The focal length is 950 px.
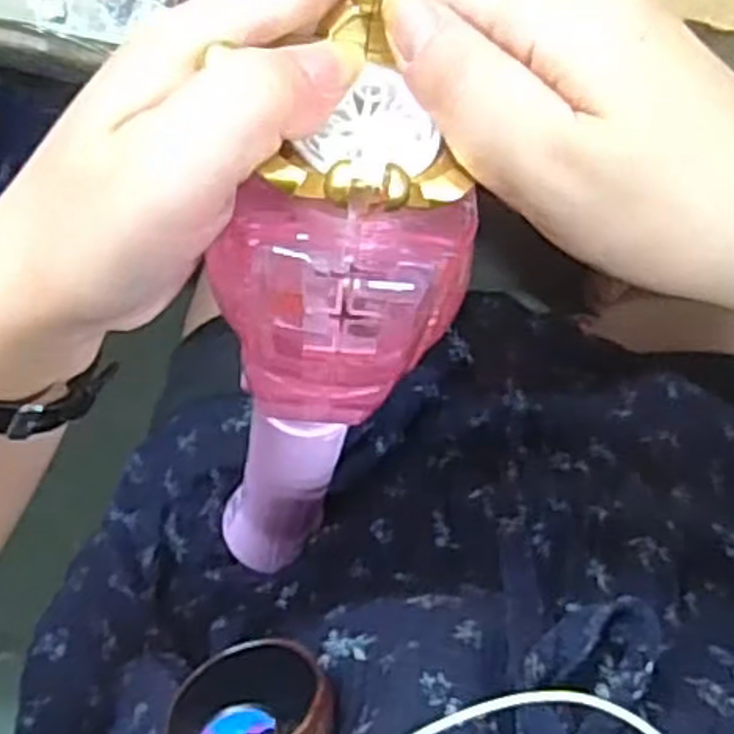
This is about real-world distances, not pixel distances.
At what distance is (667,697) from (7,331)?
208 mm

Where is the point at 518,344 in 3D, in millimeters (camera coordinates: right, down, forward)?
(80, -14, 498)

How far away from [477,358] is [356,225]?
0.975 feet

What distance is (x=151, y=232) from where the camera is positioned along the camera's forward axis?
0.20m

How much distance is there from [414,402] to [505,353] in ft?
0.18

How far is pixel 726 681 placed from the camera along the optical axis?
301 millimetres

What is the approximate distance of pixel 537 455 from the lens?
1.344 ft

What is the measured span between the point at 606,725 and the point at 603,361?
241 millimetres

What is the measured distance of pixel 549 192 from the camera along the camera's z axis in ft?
0.67

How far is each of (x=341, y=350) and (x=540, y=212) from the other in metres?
0.06

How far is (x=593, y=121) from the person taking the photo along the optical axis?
7.75 inches

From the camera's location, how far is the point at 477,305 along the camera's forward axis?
1.669 feet

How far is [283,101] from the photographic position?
199 millimetres

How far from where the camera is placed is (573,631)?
0.896 ft

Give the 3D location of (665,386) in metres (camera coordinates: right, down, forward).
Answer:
(0.138, 0.007, 0.439)

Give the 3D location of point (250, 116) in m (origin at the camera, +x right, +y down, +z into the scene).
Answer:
(-0.025, -0.054, 0.197)

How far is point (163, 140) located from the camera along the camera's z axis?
20.0 cm
